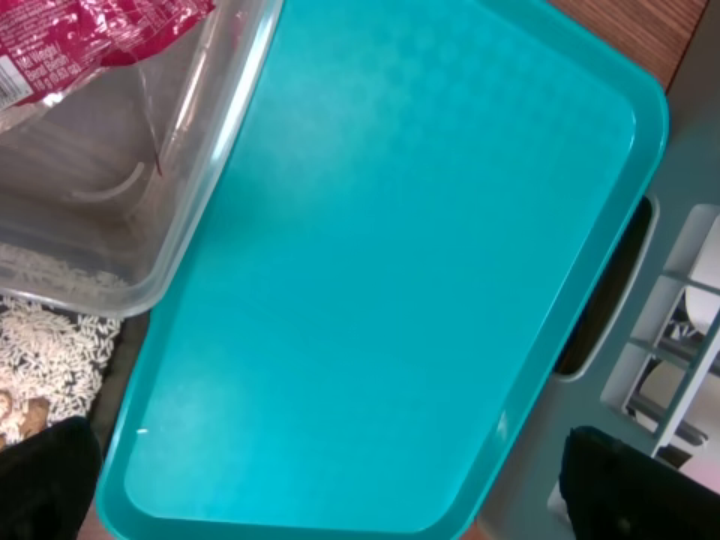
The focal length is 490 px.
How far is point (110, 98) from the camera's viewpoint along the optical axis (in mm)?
238

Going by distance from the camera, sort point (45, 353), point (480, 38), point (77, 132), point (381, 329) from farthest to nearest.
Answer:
point (381, 329) > point (480, 38) > point (45, 353) > point (77, 132)

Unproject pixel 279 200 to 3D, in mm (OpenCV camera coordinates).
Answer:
(-48, -41, 288)

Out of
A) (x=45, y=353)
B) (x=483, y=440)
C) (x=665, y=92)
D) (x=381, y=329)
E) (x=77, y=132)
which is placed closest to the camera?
(x=77, y=132)

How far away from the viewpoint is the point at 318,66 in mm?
273

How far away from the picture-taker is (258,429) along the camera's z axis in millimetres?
331

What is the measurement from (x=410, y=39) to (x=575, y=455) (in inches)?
10.12

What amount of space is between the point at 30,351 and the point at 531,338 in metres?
0.35

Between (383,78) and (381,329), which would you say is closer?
(383,78)

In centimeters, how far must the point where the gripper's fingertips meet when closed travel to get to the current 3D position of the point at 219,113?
12.3

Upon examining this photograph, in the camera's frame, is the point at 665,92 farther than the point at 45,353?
Yes

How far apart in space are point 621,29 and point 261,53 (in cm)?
28.7

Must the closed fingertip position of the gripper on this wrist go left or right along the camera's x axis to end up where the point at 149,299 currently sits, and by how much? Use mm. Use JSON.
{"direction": "left", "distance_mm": 72}

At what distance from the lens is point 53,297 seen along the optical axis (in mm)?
162

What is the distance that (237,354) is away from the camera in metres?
0.31

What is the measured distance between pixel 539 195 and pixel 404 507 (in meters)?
0.27

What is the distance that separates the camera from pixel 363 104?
11.37 inches

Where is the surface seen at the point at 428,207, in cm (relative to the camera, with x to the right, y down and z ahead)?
(4.5, -4.1, 32.6)

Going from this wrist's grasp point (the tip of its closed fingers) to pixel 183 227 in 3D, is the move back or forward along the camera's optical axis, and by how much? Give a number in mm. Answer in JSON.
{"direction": "forward", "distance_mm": 81}

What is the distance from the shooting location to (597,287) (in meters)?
0.39

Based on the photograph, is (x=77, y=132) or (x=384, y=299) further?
(x=384, y=299)

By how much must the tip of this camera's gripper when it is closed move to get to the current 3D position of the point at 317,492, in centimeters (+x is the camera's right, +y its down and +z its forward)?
(-2.6, 13.5, 27.2)

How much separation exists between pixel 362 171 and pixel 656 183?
0.731 ft

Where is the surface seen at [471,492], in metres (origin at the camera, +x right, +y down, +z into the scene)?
(0.095, 0.190, 0.419)

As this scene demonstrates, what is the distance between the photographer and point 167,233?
178 millimetres

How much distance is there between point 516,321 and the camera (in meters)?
0.39

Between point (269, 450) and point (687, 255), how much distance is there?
0.32 metres
